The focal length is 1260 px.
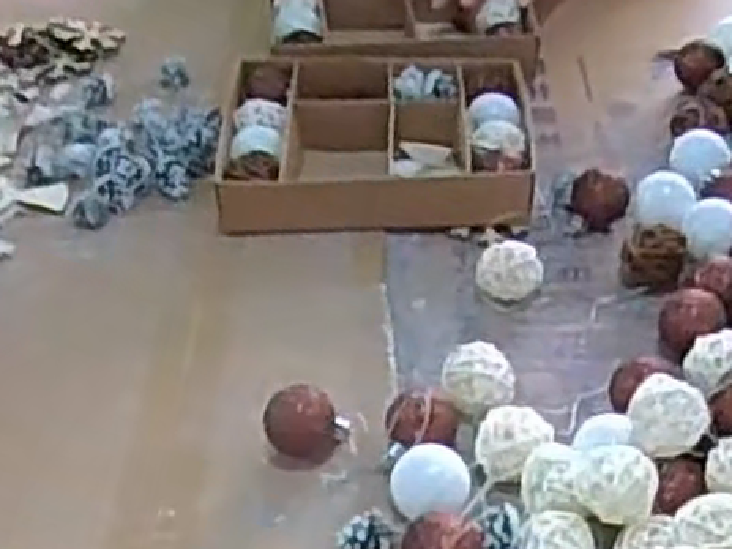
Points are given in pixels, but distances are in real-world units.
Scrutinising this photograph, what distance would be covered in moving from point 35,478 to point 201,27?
0.476 meters

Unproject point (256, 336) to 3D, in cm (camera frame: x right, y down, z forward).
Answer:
(-6.5, 3.7, 75.0)

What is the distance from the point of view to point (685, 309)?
2.315 feet

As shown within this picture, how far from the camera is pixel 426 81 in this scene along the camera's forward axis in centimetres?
89.7

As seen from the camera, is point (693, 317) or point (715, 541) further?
point (693, 317)

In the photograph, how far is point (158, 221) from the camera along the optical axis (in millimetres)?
841

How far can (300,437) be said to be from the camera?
0.652m

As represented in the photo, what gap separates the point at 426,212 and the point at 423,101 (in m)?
0.107

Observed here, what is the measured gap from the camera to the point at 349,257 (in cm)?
80.3

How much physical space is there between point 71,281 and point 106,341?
0.067 metres

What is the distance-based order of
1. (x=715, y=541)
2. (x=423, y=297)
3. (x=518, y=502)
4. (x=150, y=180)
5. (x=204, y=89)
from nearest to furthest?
(x=715, y=541)
(x=518, y=502)
(x=423, y=297)
(x=150, y=180)
(x=204, y=89)

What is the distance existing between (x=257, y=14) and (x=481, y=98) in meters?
0.234

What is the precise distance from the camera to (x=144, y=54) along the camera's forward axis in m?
1.007

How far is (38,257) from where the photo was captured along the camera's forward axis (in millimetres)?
816

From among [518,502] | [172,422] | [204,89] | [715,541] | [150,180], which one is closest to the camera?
[715,541]

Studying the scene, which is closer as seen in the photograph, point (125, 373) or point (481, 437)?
point (481, 437)

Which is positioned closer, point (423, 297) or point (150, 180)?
point (423, 297)

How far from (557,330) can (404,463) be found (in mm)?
162

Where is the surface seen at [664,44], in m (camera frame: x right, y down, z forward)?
(0.235, -0.180, 0.988)

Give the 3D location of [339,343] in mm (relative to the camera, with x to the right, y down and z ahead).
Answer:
(-15, 40, 742)

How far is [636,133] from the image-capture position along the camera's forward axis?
2.965 feet

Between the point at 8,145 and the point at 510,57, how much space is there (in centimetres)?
37.2

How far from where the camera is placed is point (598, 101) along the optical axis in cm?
93.6
